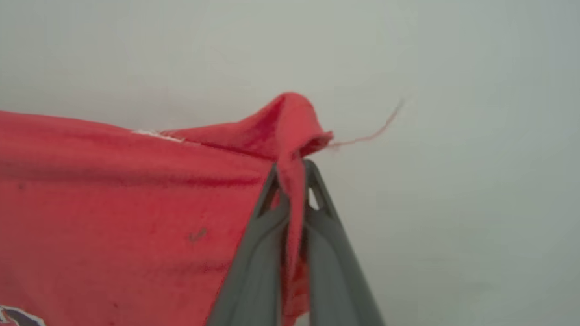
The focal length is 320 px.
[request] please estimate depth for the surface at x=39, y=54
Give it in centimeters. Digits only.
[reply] 27.2
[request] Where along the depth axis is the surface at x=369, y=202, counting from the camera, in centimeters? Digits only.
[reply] 29.7
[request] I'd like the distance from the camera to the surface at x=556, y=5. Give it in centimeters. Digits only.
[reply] 19.7
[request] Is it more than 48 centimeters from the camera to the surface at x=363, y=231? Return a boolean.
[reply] false
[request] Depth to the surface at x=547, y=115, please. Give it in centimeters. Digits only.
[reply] 23.3
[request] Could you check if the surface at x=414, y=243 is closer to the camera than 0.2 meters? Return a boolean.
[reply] false
